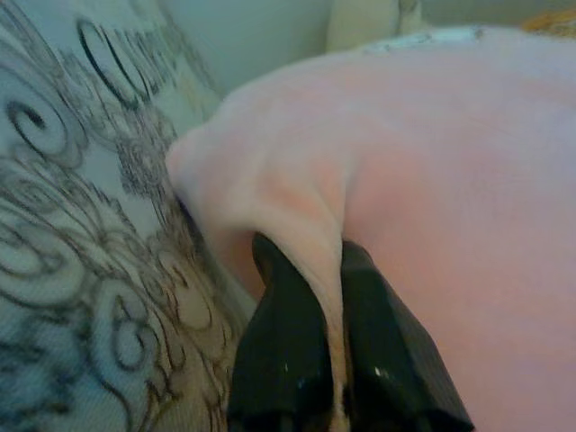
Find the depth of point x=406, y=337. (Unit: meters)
0.060 meters.
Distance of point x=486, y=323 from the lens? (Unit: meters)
0.090 meters.
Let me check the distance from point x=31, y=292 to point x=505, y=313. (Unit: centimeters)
11.0 centimeters.
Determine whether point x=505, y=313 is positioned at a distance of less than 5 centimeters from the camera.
No.
